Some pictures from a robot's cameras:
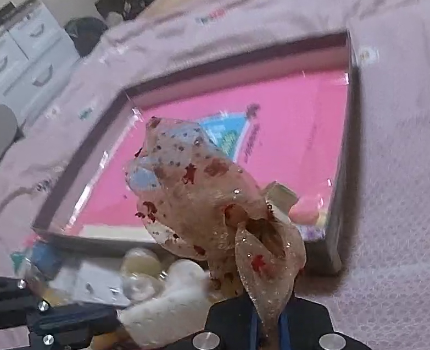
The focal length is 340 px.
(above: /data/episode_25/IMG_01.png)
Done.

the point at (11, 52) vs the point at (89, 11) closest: The point at (11, 52)
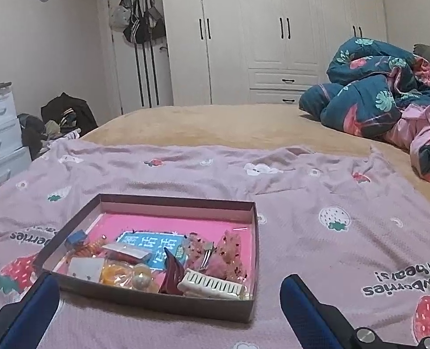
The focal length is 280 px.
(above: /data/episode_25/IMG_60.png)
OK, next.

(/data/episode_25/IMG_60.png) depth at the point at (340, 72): 129 cm
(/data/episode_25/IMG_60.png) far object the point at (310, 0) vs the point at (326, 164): The point at (310, 0)
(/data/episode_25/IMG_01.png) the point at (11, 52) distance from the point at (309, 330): 168 cm
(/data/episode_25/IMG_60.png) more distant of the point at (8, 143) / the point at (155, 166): The point at (8, 143)
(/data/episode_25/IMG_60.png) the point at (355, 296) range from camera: 30 cm
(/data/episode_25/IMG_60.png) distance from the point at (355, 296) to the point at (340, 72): 131 cm
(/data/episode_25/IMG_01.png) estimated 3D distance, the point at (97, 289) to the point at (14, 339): 14 cm
